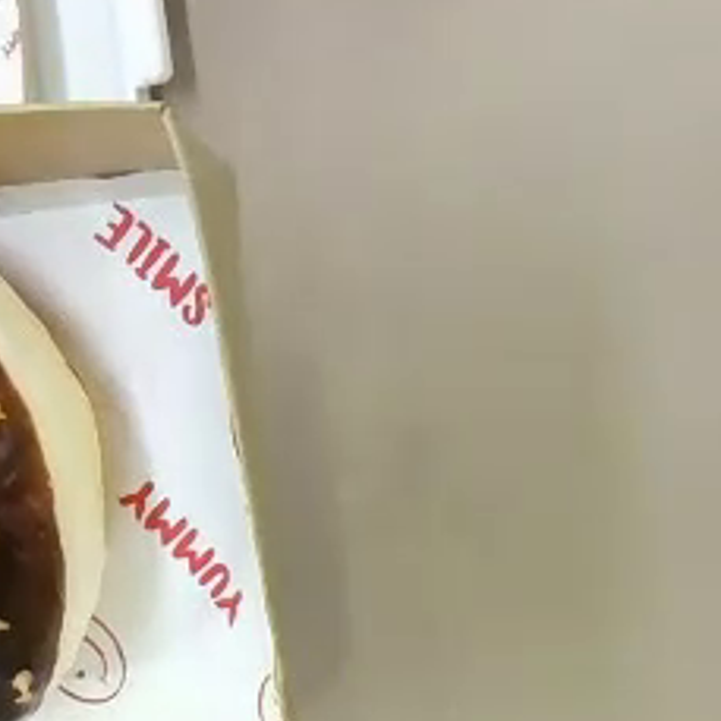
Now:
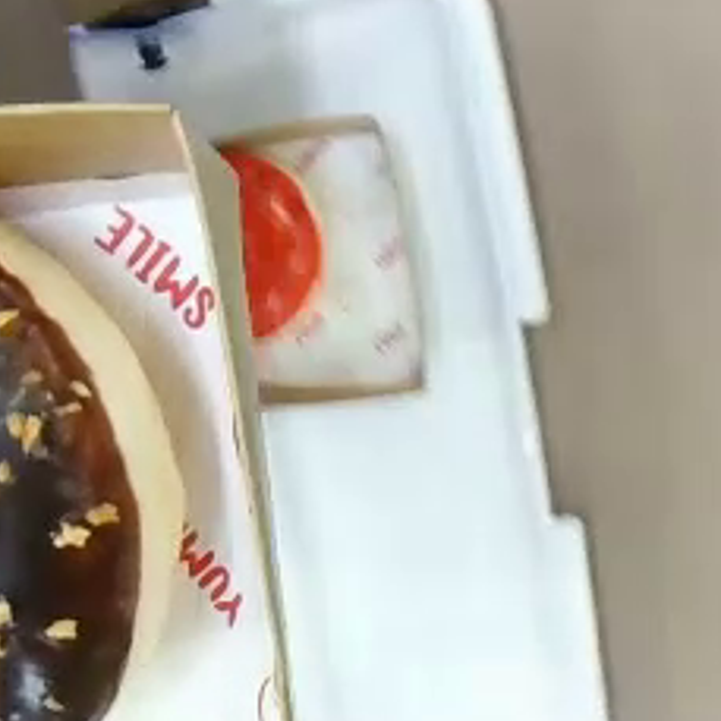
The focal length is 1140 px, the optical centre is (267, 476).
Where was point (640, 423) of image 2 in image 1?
[291, 224]
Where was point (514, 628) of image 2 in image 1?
hidden
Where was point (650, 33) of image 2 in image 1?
out of view
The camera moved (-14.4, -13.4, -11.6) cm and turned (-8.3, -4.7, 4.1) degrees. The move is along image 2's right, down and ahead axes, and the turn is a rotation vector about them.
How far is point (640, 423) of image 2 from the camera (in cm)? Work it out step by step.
Same point in image 1: (291, 224)
Lens distortion: too large to triangulate
Depth ≈ 52.6 cm
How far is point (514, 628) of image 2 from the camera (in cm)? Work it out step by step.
Same point in image 1: hidden, so can't triangulate
Depth ≈ 58.4 cm
